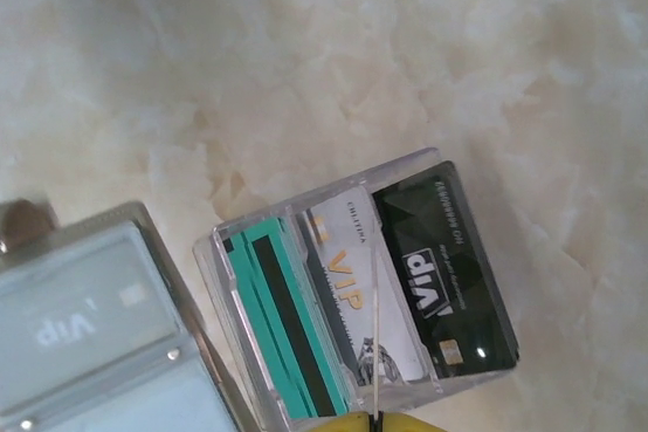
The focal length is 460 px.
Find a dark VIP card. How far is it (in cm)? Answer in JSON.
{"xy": [446, 275], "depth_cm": 19.7}
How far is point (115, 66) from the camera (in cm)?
22.9
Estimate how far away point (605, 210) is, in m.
0.277
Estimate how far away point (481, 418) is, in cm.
26.1
